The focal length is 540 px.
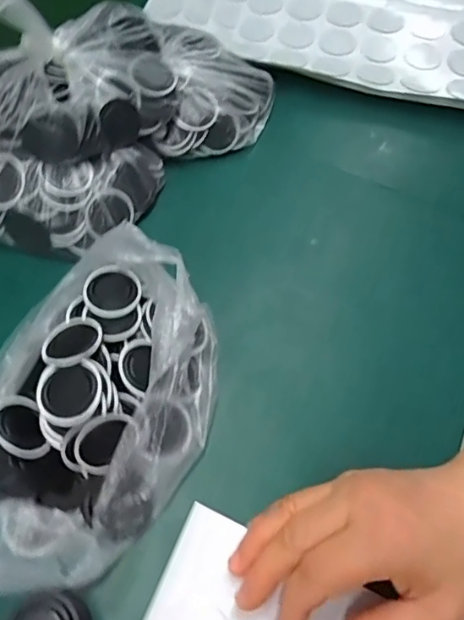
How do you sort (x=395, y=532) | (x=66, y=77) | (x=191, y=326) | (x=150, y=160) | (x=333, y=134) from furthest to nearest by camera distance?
(x=333, y=134) → (x=150, y=160) → (x=66, y=77) → (x=191, y=326) → (x=395, y=532)

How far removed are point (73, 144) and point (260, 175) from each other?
16.0 cm

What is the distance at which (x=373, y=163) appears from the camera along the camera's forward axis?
463mm

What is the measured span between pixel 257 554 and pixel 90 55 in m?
0.349

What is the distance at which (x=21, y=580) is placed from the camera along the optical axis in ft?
0.861

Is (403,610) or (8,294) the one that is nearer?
(403,610)

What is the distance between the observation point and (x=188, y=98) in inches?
16.97

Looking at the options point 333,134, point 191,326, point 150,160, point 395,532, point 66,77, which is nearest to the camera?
point 395,532

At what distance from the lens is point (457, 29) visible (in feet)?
1.712

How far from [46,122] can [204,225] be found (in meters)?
0.144

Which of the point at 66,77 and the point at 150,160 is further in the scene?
the point at 150,160

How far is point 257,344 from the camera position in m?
0.387

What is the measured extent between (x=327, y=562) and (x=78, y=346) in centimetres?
18.3

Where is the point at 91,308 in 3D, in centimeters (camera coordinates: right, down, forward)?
(-9.4, -0.1, 35.5)

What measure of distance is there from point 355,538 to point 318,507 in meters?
0.028

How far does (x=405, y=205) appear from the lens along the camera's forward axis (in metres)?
0.447

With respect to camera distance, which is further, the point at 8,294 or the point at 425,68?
the point at 425,68

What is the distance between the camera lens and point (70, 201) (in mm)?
382

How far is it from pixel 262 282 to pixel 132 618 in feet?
0.773

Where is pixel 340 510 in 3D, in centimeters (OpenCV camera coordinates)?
(5.4, 10.0, 28.4)

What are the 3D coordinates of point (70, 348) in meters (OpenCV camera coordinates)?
(-0.101, 0.023, 0.331)

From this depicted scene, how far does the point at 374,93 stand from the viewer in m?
0.481

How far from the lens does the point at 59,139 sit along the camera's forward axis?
0.364 m
